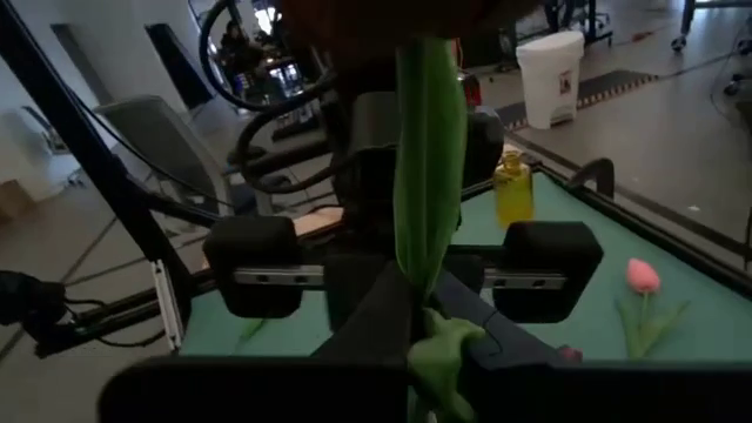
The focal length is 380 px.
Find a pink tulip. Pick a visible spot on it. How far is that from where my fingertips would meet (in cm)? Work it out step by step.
Where the fingertips would meet: at (416, 278), depth ≈ 10.9 cm
Pink tulip: at (643, 280), depth ≈ 47.0 cm
Ahead = object depth − fingertip depth = 47.0 − 10.9 = 36.1 cm
Right of the fingertips ≈ 31.7 cm
Down from the fingertips ≈ 6.5 cm
Straight-line distance = √(ahead² + right² + down²) = √(36.1² + 31.7² + 6.5²) = 48.5 cm
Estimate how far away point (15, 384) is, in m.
1.93
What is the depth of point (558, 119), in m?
2.97
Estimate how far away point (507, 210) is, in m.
0.64
